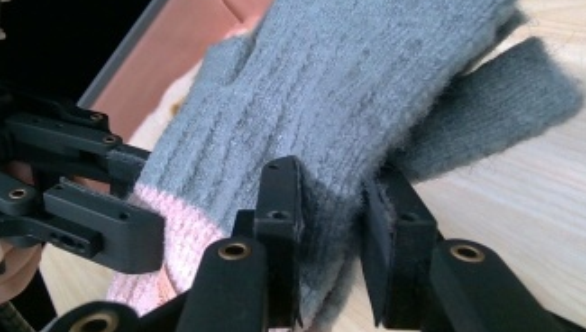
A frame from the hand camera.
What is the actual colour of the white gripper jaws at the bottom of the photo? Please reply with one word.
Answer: Black
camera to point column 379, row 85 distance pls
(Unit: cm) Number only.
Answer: 9.6
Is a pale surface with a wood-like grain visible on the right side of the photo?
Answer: Yes, it is.
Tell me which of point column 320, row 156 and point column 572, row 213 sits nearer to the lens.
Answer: point column 320, row 156
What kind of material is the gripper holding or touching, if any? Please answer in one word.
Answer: Knitwear
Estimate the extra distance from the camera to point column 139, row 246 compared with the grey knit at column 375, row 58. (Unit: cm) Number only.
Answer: 3.0
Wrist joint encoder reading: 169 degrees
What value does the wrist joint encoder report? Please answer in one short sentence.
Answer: The wrist joint encoder reports 169 degrees.
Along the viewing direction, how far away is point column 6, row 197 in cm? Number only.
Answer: 12.2
